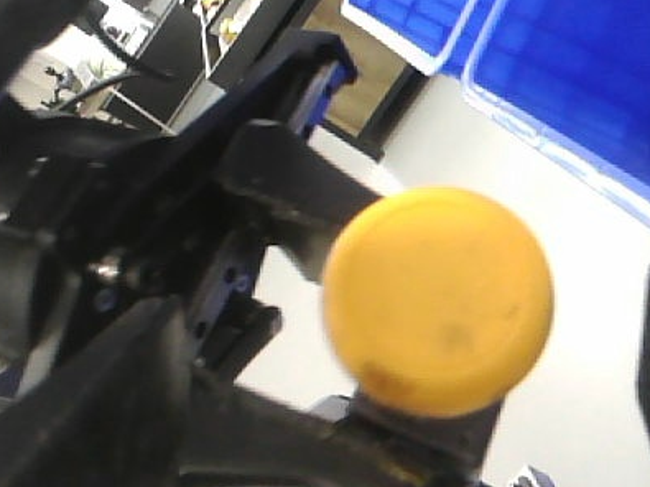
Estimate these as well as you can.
1. After a top-bottom mirror of this image, would the yellow-capped button at (438, 285) sit in the left or right half?
(A) left (B) right
(B) right
2. Imagine wiping the image blank with a sideways stroke beginning at the right border. Does the yellow-capped button at (438, 285) vanish ahead of the centre point?
(A) yes (B) no
(A) yes
